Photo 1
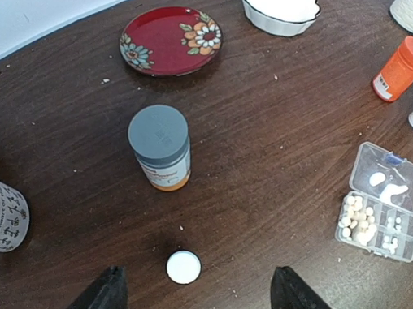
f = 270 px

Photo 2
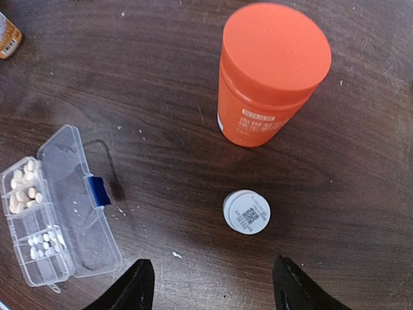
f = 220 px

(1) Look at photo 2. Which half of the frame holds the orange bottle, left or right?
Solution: right
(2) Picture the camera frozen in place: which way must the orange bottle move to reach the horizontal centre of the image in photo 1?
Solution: left
